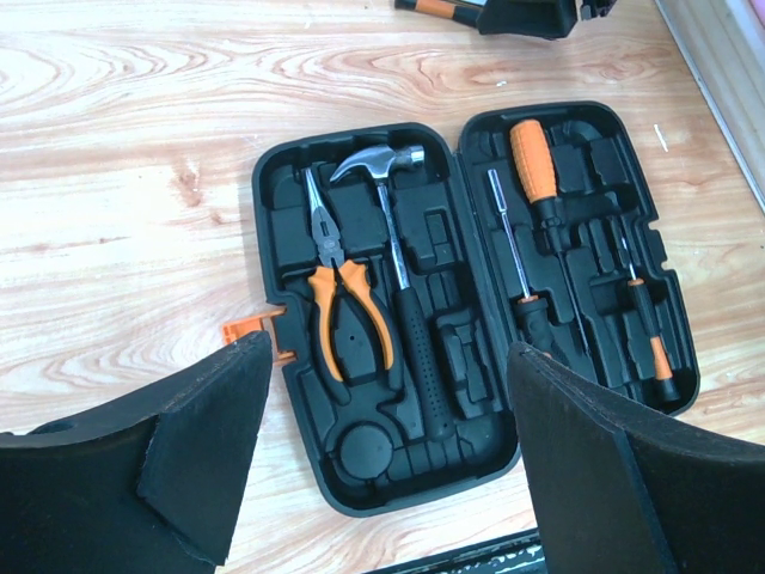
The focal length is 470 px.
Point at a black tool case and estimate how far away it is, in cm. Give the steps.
Location: (375, 463)
Edges: (431, 129), (514, 463)
Apparent span = √((514 − 431)² + (463 − 129)²) = 344 px
Actual span ≈ 24.0 cm
Depth = focal length × actual span / apparent span = 470 × 24.0 / 344 = 32.8 cm
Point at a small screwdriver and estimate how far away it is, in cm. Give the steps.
Location: (638, 292)
Edges: (623, 235), (671, 401)
Apparent span = √((671 − 623)² + (401 − 235)²) = 173 px
Actual span ≈ 13.0 cm
Depth = focal length × actual span / apparent span = 470 × 13.0 / 173 = 35.3 cm
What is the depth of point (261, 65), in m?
0.354
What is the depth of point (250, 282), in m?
0.329
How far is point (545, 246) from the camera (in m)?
0.353
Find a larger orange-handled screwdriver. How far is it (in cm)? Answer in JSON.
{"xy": [530, 146], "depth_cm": 35.4}
